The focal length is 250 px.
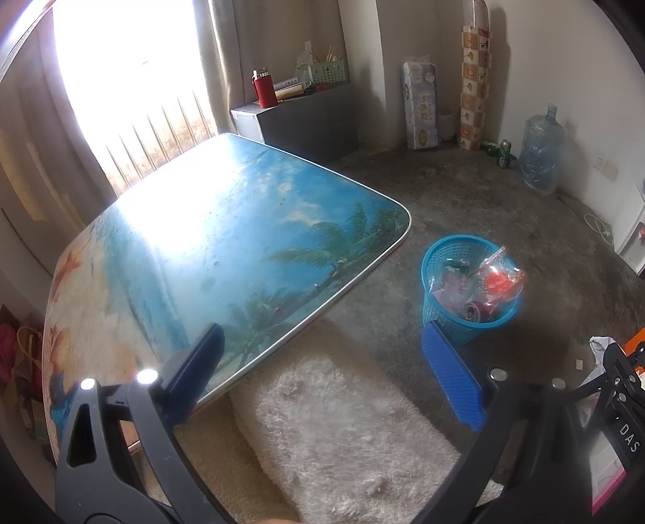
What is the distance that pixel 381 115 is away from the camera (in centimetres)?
121.7

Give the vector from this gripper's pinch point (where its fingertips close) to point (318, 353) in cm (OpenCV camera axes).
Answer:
(-0.5, 4.3, 5.9)

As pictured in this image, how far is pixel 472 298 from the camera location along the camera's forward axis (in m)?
0.47

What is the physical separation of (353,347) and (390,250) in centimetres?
9.5

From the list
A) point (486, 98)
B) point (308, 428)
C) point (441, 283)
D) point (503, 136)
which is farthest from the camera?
point (503, 136)

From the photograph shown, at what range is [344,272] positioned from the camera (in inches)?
8.53

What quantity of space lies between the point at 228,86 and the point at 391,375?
141.1 cm

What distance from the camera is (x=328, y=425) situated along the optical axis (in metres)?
0.15

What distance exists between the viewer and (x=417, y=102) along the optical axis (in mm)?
1088

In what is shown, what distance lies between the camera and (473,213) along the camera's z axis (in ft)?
2.96

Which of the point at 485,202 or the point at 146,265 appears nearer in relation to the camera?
the point at 146,265

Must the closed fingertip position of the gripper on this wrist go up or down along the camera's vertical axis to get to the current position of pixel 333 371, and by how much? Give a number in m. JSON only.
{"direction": "down", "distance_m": 0.055}

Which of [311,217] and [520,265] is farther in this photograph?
[520,265]

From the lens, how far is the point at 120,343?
0.19 metres

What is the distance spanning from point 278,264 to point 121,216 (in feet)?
1.38

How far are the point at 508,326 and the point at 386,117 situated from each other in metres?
1.19

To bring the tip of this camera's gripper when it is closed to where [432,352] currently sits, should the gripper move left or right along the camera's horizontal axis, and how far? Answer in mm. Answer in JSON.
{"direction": "right", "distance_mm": 47}

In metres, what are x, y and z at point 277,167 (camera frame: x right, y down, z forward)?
(-0.074, -0.138, 0.364)

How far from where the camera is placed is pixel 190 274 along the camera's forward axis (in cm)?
24.6

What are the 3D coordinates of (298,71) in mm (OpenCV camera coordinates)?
(-137, -959, 1024)

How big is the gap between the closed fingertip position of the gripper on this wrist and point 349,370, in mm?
78

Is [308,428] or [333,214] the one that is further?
[333,214]

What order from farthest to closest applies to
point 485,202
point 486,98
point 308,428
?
point 486,98
point 485,202
point 308,428

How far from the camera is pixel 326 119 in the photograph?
110.9 cm

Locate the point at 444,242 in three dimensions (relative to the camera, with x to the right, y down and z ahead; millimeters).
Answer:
(290, -35, 558)

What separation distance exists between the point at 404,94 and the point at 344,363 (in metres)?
1.41

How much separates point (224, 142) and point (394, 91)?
1067 millimetres
